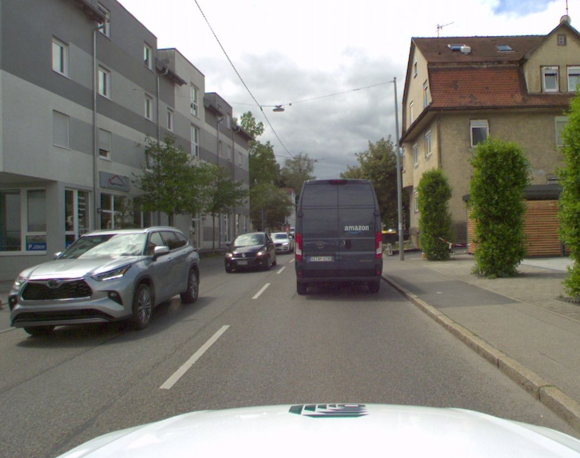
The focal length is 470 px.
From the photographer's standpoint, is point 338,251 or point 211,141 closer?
point 338,251

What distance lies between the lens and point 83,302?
295 inches

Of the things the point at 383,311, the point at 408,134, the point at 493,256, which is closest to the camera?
the point at 383,311

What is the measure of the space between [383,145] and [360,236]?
104ft

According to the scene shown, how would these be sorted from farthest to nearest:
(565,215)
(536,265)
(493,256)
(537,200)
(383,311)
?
(537,200) → (536,265) → (493,256) → (383,311) → (565,215)

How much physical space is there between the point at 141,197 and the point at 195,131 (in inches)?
417

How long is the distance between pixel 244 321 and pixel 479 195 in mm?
7747

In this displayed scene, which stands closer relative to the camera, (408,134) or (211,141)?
(408,134)

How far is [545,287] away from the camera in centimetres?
971

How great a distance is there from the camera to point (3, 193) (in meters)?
19.3

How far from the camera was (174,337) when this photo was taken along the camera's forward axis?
7.04m

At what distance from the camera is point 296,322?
786 cm

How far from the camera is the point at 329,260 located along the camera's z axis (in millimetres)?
10586

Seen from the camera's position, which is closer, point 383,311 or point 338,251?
point 383,311

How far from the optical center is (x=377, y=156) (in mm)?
40120

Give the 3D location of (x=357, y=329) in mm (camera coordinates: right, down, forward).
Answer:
(1077, 1556, 7318)

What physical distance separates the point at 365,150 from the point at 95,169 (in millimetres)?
25009

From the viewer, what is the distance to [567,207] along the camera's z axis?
24.5 ft

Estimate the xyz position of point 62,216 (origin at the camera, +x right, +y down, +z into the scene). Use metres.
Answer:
(-8.84, -0.47, 19.06)

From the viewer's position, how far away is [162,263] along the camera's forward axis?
897cm

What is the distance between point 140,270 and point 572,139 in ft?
24.8

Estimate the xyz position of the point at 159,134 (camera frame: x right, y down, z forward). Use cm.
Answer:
(-742, -539, 2773)

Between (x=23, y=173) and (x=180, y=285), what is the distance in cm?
1047
